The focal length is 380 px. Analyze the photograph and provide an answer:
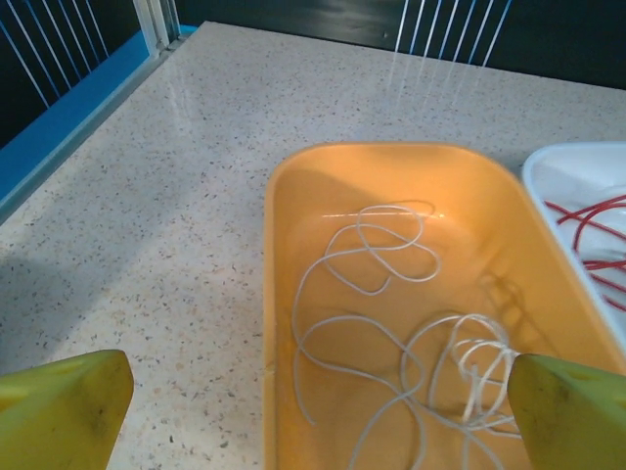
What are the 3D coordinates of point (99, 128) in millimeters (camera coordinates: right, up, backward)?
(-203, 100, -358)

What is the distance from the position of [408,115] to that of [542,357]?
349 mm

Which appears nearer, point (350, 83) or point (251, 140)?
point (251, 140)

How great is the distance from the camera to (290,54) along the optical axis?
46.4 cm

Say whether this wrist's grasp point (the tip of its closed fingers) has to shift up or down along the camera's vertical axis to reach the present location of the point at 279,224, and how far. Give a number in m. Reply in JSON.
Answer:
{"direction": "up", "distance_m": 0.041}

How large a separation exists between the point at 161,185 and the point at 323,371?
0.659ft

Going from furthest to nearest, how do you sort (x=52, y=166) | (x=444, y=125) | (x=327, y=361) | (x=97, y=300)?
(x=444, y=125)
(x=52, y=166)
(x=97, y=300)
(x=327, y=361)

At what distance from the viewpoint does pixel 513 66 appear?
0.464 metres

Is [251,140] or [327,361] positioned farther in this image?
[251,140]

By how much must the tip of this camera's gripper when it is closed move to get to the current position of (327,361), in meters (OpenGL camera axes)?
(0.007, -0.042, -0.134)

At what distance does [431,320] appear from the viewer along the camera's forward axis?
0.807ft

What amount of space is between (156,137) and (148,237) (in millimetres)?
120

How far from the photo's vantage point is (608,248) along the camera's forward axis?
292mm

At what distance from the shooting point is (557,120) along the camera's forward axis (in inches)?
15.86

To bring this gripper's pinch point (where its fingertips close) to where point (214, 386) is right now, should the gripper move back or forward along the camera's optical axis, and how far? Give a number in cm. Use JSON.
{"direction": "forward", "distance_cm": 12.5}

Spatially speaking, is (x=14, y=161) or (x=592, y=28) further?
(x=592, y=28)

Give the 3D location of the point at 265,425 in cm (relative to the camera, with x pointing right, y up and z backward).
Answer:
(-1.8, -7.4, -14.8)

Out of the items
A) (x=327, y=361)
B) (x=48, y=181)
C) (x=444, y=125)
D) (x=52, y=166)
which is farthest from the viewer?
(x=444, y=125)

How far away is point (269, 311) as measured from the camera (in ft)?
0.582

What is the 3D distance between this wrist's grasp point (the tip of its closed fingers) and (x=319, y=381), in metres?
0.136

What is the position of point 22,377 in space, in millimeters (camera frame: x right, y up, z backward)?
(-58, -29, -76)

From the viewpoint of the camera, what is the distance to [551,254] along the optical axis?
0.212 meters

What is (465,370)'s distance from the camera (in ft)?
0.740

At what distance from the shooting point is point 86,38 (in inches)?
16.46

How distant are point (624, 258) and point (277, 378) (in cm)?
28.3

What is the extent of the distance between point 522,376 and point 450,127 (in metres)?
0.341
